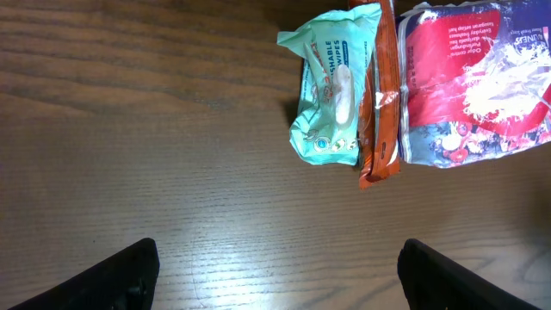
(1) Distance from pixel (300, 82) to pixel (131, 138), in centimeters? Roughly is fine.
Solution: Just about 14 centimeters.
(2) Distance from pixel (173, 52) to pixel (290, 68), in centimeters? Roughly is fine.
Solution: Just about 9 centimeters.
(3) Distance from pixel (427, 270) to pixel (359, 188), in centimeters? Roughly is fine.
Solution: Just about 19 centimeters.
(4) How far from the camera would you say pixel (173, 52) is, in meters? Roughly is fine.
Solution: About 0.21 meters.
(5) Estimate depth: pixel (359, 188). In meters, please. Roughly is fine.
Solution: Around 0.27 meters.
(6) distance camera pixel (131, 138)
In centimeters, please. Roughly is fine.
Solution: It's 21 centimeters away.
